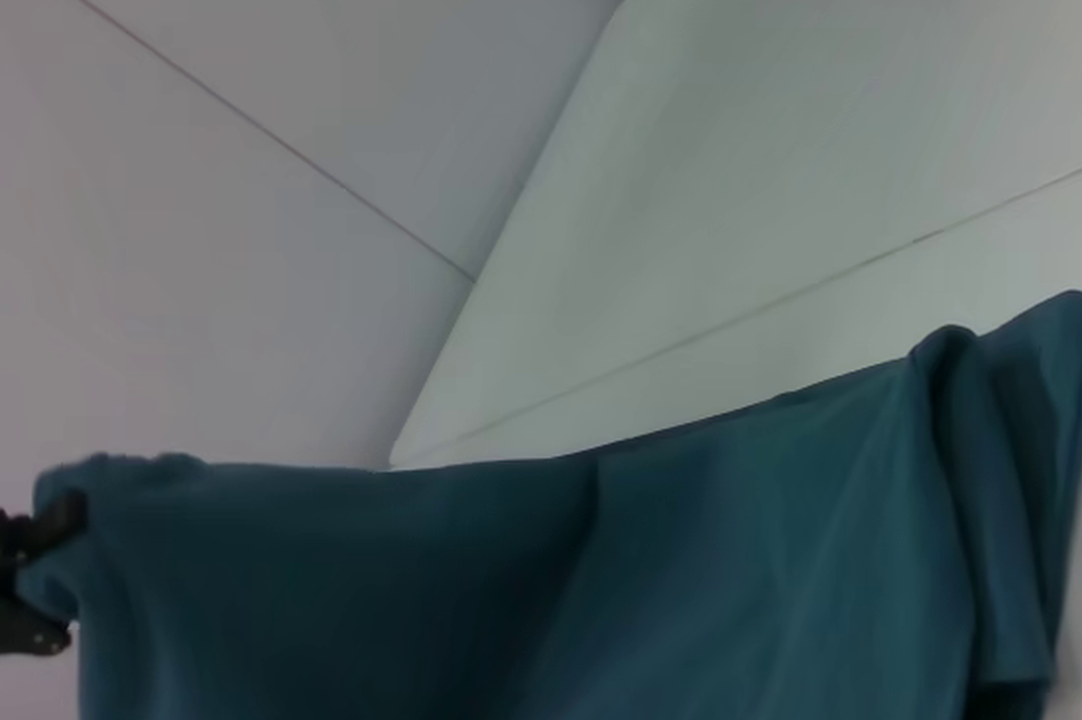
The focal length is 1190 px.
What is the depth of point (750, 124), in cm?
78.0
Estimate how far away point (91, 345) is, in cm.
90.8
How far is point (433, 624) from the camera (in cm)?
50.3
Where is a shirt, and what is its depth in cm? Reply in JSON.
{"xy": [750, 579], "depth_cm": 46.2}
